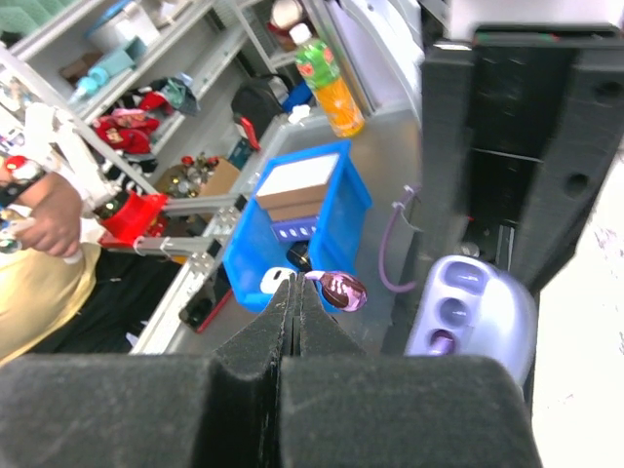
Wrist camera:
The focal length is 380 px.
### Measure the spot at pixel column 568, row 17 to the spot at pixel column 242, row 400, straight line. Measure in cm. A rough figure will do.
16 cm

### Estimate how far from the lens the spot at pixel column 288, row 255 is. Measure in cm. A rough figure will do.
61 cm

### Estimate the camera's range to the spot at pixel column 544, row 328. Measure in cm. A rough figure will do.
38 cm

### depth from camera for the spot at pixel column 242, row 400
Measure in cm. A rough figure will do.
5 cm

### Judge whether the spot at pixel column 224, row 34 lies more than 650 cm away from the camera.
nope

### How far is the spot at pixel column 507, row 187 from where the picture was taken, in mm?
184 mm

